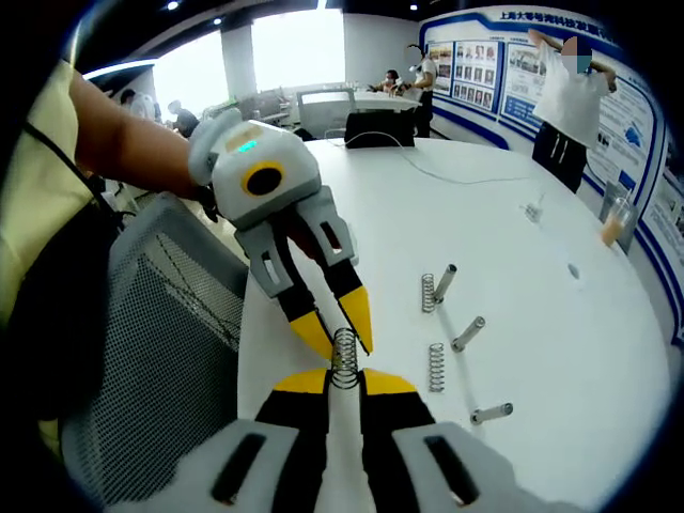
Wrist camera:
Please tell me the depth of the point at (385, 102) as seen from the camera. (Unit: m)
1.722
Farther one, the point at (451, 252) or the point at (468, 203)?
point at (468, 203)
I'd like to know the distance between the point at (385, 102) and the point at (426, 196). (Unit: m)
1.916
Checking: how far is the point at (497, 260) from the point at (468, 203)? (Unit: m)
0.166
